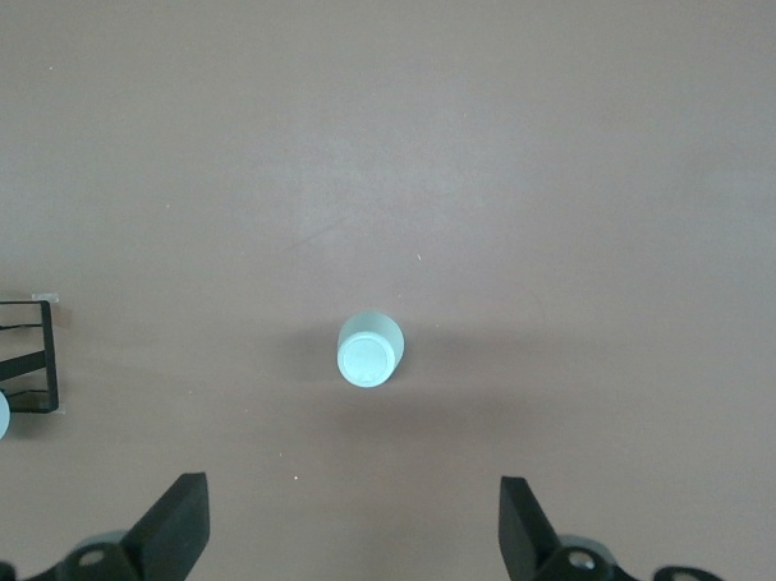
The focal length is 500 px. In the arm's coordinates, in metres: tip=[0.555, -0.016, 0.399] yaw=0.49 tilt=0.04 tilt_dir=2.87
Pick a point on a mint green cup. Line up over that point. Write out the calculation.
Mint green cup: at (370, 353)
Spot straight below the gripper: (386, 340)
Gap right in the image ~ -0.015 m
Gap up in the image ~ -0.011 m
Image right, in the arm's axes = (cos(yaw), sin(yaw)) = (cos(0.49), sin(0.49)) = (0.882, 0.471)
Image up, in the arm's axes = (-sin(yaw), cos(yaw)) = (-0.471, 0.882)
Move = gap right * image right + gap up * image up = -0.015 * (0.882, 0.471) + (-0.011) * (-0.471, 0.882) = (-0.008, -0.017) m
Target = tip + move = (0.555, -0.016) + (-0.008, -0.017) = (0.547, -0.033) m
Distance to move = sqrt((-0.008)**2 + (-0.017)**2) = 0.019 m
Lined up already (within 0.02 m)? 0.019 < 0.02, so yes
